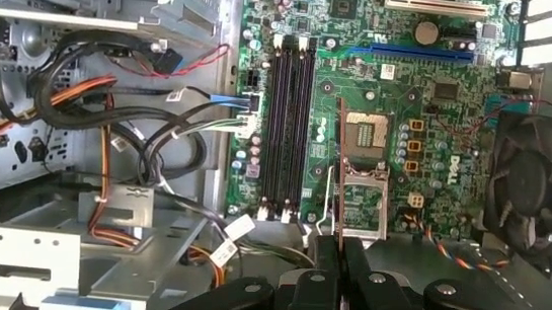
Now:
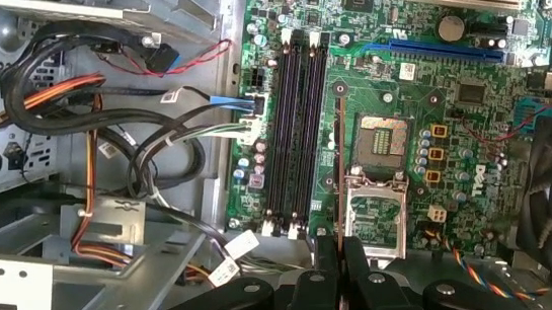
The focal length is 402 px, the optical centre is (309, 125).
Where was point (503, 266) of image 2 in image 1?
[477, 248]
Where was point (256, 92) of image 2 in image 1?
[252, 91]
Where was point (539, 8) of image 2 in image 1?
[506, 14]
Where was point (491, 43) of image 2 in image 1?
[462, 45]
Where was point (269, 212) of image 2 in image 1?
[264, 199]
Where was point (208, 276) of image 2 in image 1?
[209, 255]
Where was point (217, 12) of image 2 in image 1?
[216, 20]
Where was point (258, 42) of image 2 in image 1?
[253, 46]
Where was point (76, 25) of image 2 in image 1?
[95, 34]
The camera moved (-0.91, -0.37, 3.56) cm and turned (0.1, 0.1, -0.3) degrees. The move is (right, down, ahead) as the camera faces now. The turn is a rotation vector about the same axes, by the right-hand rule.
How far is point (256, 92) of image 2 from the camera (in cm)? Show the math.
Same point in image 1: (252, 91)
Lens distortion: small
Without the rotation = (252, 91) rotated by (-0.1, -0.1, 0.3) degrees = (251, 91)
Disparity in x = 251 - 256 = -5 px, too small to triangulate
Depth by eye: about 31.3 cm
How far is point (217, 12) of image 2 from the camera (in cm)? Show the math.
Same point in image 1: (216, 20)
Lens distortion: small
Without the rotation = (216, 20) rotated by (-0.1, -0.1, 0.3) degrees = (216, 20)
Disparity in y = 20 - 12 = 8 px, too small to triangulate
Depth by eye: about 30.0 cm
